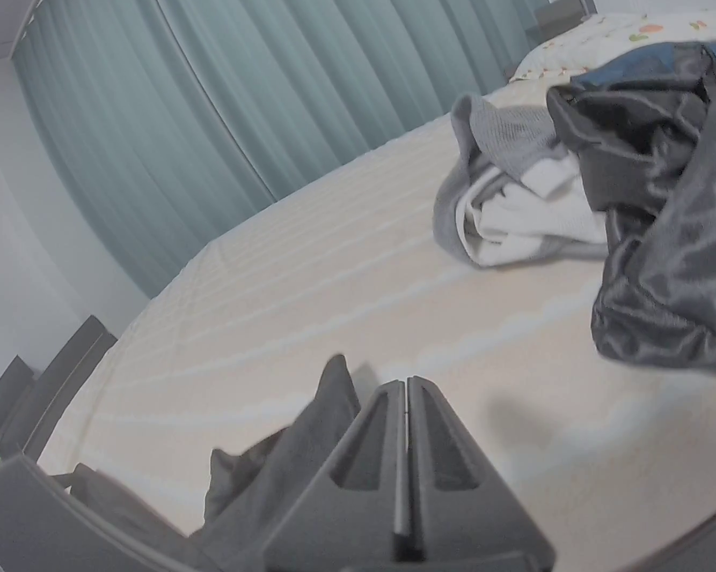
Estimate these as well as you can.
(1) What is the depth value of the point at [474, 341]?
Solution: The point at [474, 341] sits about 16.5 cm away.
(2) What's the camera depth reading for the point at [196, 157]?
Solution: Close to 137.0 cm.
(3) Is it the point at [194, 109] or the point at [560, 79] that's closer to the camera?
Solution: That's the point at [560, 79].
(4) What's the camera's distance to the point at [216, 16]?
Solution: That's 88.9 cm.
(5) So how far away from us is the point at [250, 58] in this picture?
Solution: The point at [250, 58] sits about 102.1 cm away.
(6) Tell me how far into the scene the point at [243, 105] sits, measured from the camera.
Solution: Depth: 116.9 cm.
